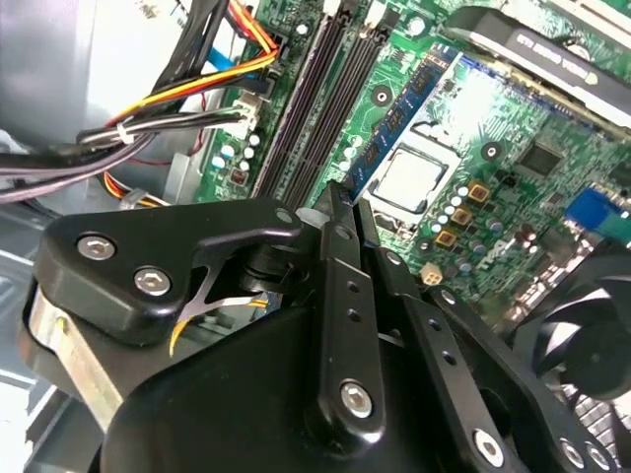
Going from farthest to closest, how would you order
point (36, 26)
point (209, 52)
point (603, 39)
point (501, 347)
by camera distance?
1. point (36, 26)
2. point (603, 39)
3. point (209, 52)
4. point (501, 347)

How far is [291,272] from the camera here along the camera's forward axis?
0.383 ft

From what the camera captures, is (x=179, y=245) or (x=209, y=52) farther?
(x=209, y=52)

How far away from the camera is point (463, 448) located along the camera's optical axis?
6.4 cm

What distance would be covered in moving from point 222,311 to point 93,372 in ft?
0.86

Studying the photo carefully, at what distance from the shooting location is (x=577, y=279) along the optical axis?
213 millimetres

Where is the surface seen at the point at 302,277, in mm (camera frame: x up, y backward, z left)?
(-13, -114, 4)

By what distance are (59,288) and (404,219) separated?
213mm

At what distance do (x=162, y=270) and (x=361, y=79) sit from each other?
0.17 m

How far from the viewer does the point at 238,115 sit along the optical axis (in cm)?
20.4

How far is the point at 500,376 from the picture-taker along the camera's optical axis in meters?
0.10

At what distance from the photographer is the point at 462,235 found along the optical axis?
0.27 m

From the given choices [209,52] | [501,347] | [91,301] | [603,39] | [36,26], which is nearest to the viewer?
[91,301]

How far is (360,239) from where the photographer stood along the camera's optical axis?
0.14 meters

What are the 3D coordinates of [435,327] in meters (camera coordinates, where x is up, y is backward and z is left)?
(-0.023, -0.097, -0.030)

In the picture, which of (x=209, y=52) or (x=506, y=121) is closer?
(x=209, y=52)

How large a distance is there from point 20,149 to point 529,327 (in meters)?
0.30

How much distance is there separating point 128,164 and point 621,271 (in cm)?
29.5

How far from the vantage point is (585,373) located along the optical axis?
0.612 ft

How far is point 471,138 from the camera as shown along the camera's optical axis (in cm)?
23.1

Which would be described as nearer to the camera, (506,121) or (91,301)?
(91,301)

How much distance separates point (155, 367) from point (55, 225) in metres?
0.03

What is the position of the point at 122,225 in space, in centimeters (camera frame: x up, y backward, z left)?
(0.2, -8.2, 4.1)
